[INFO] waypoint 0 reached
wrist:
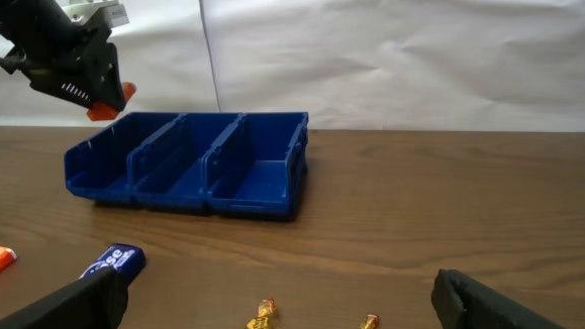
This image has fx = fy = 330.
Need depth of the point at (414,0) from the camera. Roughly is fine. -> 482 millimetres.
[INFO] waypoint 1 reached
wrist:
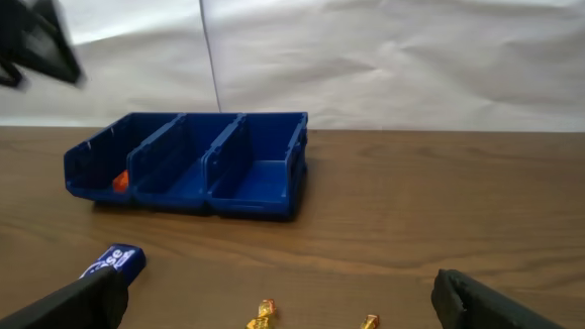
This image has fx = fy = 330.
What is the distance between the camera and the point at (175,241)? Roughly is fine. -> 371 millimetres.
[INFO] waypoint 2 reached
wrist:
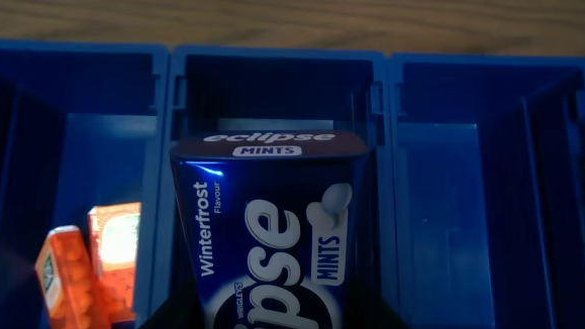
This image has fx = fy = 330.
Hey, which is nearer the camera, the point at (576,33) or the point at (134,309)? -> The point at (134,309).
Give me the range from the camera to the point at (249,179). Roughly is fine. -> 63 millimetres.
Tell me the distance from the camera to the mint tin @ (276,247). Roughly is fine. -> 66 millimetres.
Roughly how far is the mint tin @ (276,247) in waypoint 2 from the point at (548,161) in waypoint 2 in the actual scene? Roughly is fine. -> 176 millimetres.
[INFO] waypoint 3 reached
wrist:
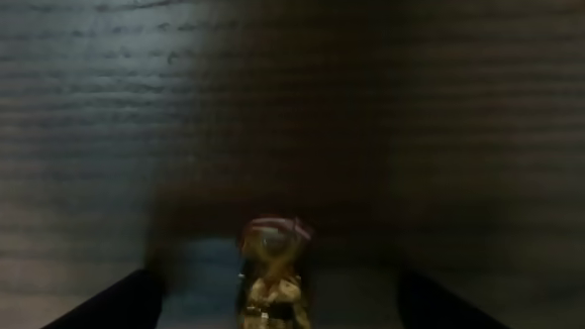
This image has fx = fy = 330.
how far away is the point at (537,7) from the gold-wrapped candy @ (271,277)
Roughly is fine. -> 89 millimetres.
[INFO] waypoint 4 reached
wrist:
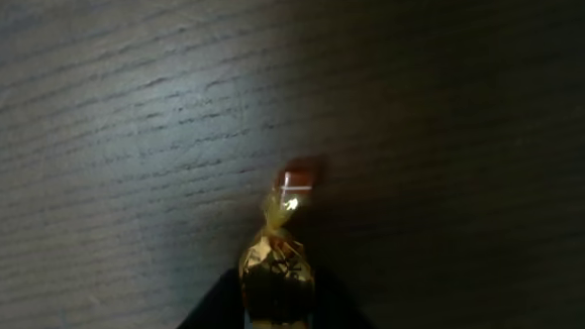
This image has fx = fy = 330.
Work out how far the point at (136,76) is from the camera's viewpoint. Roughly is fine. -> 84 millimetres.
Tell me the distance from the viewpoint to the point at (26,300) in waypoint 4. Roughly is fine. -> 98 millimetres.
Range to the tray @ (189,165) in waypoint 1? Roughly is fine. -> 506 millimetres.
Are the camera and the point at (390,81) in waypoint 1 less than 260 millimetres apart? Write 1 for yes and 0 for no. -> 0
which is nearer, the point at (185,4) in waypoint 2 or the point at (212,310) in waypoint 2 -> The point at (212,310) in waypoint 2.
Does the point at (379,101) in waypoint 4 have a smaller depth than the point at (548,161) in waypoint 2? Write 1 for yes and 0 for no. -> 1
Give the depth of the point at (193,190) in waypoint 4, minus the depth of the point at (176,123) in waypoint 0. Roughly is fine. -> -385 millimetres.
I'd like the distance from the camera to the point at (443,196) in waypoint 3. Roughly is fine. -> 92 millimetres.
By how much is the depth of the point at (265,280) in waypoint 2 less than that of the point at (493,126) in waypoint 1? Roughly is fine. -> 483 millimetres.
